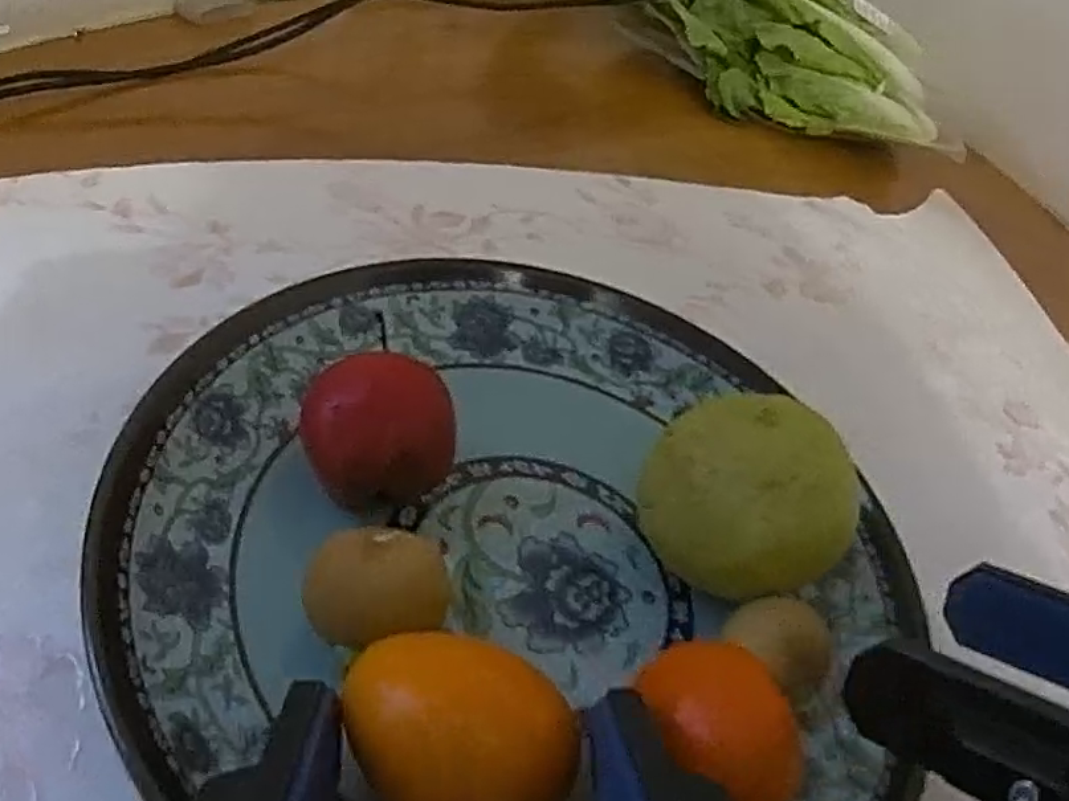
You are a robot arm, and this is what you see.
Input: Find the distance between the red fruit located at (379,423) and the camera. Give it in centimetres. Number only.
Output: 15.0
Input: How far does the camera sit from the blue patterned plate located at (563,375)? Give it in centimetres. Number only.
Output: 20.5
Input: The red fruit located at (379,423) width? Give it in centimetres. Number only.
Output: 3.0
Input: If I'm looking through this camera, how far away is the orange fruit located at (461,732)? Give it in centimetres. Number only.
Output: 10.9
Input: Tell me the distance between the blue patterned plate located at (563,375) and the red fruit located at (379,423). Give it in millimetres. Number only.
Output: 72
